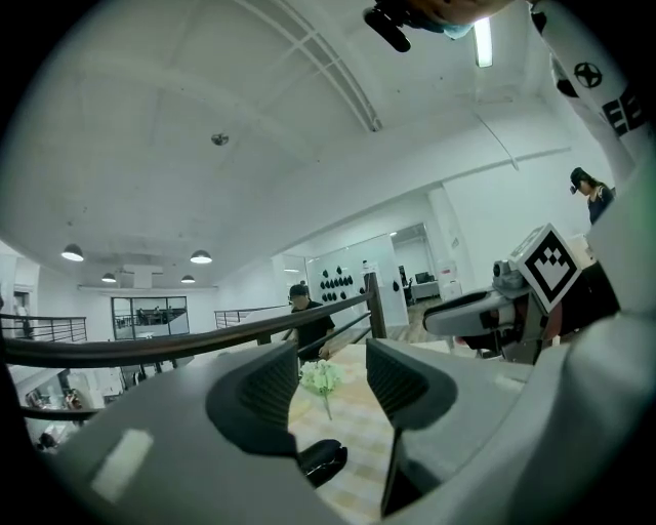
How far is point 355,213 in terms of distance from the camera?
2130mm

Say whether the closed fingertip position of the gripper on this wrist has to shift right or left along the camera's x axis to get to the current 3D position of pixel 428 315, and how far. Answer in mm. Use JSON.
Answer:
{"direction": "right", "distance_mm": 114}

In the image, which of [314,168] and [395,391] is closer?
[395,391]

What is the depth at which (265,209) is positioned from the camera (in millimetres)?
3305

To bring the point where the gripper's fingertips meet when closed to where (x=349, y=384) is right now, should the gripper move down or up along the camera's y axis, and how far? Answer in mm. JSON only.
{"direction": "down", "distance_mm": 411}

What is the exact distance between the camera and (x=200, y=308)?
14.672ft

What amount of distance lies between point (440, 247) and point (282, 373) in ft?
12.216

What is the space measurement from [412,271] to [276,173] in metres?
4.881

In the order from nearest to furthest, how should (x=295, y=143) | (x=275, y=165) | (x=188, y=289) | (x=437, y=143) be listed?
(x=437, y=143)
(x=295, y=143)
(x=275, y=165)
(x=188, y=289)

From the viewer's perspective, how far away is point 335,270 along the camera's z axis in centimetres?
451.4

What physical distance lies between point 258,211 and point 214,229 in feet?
4.723

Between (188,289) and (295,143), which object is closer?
(295,143)

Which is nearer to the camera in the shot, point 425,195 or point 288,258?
point 425,195

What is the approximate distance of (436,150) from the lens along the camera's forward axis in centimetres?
146.3

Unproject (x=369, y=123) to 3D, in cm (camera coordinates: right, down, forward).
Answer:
(59.9, -210.2, 178.5)

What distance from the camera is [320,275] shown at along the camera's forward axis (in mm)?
4808

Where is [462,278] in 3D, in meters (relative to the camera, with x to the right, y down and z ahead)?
(1.944, 0.198, 1.837)

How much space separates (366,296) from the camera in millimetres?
1702

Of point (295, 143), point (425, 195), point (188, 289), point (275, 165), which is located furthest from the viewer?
point (188, 289)

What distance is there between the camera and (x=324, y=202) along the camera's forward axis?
241.9cm

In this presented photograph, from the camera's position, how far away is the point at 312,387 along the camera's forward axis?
498 mm

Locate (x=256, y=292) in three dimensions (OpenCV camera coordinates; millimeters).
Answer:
(-1998, 775, 4011)

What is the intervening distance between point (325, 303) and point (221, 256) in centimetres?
367.5

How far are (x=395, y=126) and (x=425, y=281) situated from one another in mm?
4652

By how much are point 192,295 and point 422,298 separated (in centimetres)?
835.9

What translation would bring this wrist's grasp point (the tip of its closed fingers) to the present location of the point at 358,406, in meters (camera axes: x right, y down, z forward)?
(0.082, 0.385, 0.264)

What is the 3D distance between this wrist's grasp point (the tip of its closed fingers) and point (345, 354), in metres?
0.853
